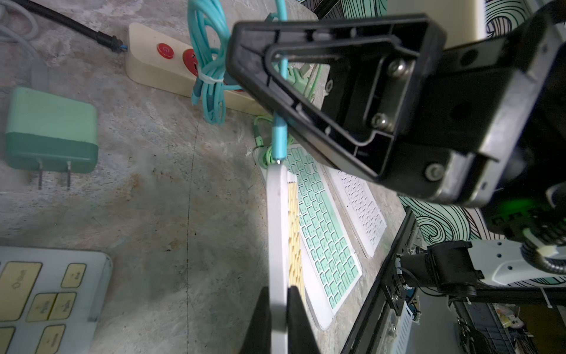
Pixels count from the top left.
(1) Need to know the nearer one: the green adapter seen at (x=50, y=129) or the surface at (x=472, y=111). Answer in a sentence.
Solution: Of the surface at (x=472, y=111) and the green adapter seen at (x=50, y=129), the one nearer the lens is the surface at (x=472, y=111).
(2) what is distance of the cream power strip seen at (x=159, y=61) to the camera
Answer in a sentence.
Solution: The cream power strip seen at (x=159, y=61) is at a depth of 20.1 cm.
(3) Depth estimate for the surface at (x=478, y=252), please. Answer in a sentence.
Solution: The estimated depth of the surface at (x=478, y=252) from the camera is 34.2 cm.
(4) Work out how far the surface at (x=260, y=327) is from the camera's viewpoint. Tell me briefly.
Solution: The surface at (x=260, y=327) is at a depth of 6.8 cm.
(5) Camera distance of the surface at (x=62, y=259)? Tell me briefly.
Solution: The surface at (x=62, y=259) sits 13.4 cm from the camera.
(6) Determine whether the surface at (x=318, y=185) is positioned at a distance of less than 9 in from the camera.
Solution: No
